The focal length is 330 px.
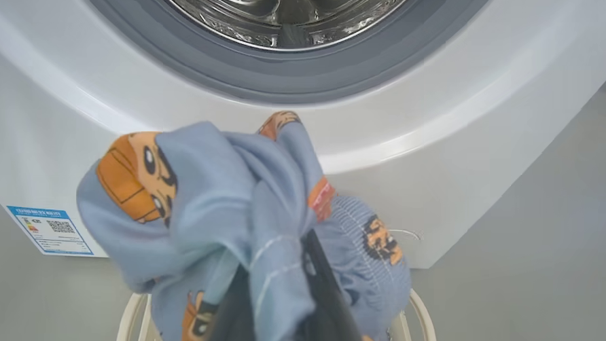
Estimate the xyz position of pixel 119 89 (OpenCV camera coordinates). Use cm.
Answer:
(-15.5, -6.8, 27.6)

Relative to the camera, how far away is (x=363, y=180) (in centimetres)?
36.9

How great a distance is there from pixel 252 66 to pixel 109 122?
0.135 m

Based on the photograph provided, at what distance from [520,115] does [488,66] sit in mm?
64

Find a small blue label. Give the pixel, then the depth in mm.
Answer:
(49, 230), 392 mm

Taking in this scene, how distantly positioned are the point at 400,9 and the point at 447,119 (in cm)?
11.1

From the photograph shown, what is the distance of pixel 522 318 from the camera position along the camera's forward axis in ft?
1.717

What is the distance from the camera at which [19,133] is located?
28.1 cm

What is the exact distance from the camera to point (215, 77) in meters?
0.281

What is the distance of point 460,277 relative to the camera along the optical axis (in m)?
0.555

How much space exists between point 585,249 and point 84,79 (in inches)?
33.95

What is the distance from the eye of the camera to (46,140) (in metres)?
0.289

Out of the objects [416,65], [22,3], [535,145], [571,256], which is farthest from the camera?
[571,256]

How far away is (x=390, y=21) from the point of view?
27.6cm

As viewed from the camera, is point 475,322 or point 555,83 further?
point 475,322

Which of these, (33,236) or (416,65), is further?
(33,236)

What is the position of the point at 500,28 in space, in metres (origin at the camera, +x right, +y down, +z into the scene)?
(0.157, -0.113, 0.267)

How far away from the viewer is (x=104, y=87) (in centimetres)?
27.3
